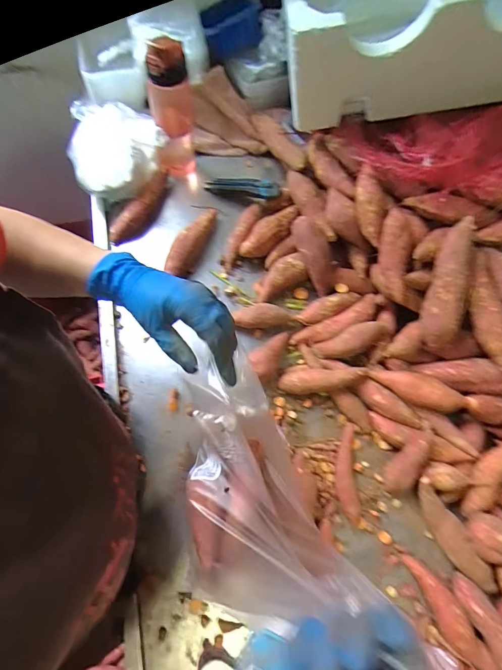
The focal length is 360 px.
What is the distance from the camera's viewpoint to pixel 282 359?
1.913 feet

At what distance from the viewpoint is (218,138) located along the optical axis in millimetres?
730

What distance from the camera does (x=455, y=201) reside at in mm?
505

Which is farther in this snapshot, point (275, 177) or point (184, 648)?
point (275, 177)

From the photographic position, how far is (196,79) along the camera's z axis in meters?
0.693

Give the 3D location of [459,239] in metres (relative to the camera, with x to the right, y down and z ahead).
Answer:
(0.292, -0.134, 0.496)

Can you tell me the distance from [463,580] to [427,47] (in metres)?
0.738

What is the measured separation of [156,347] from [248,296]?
0.178m

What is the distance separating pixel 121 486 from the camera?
323mm

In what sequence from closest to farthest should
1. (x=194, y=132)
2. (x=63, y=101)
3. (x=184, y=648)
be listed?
(x=184, y=648) → (x=63, y=101) → (x=194, y=132)

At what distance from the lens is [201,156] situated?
74.0cm

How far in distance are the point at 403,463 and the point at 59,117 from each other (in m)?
0.808

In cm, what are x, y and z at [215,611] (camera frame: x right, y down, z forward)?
(-4.5, 34.9, 44.9)

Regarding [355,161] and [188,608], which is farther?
[355,161]

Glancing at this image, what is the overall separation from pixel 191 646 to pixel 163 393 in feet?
1.051

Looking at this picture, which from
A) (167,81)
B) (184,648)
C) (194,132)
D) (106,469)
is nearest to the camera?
(106,469)

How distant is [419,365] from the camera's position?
547 millimetres

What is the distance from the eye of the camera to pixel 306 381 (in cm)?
53.6

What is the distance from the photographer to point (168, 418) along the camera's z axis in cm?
53.5

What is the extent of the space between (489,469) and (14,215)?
657mm

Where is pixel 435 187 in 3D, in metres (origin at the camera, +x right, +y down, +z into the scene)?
(0.260, -0.208, 0.502)

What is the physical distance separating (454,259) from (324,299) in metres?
0.197
